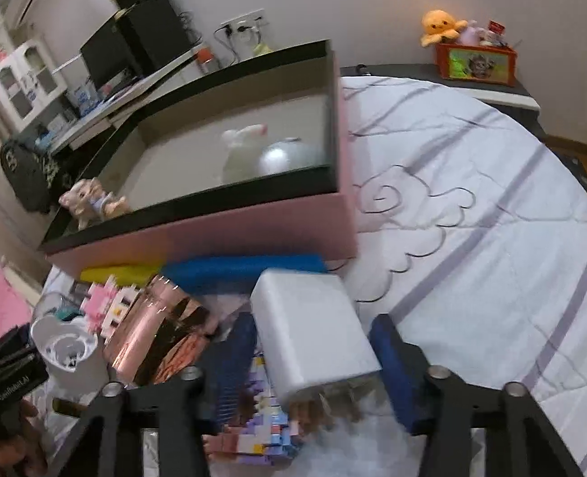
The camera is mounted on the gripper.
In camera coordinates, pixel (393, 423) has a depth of 88 mm.
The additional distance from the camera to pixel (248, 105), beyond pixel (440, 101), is 102 mm.
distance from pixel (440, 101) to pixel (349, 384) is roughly 244 mm
